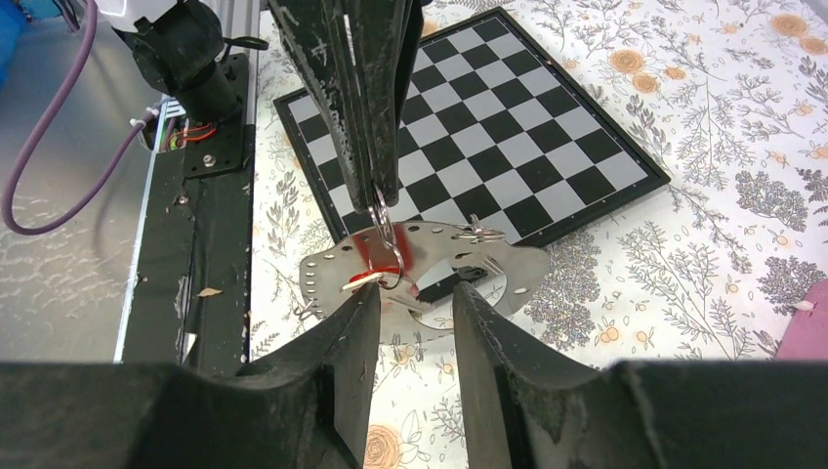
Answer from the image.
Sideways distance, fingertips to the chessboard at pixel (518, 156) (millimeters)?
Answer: Should be 104 mm right.
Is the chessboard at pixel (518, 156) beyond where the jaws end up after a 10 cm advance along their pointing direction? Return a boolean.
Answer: True
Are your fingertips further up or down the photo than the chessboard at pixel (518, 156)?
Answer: In the photo, the fingertips appear further down.
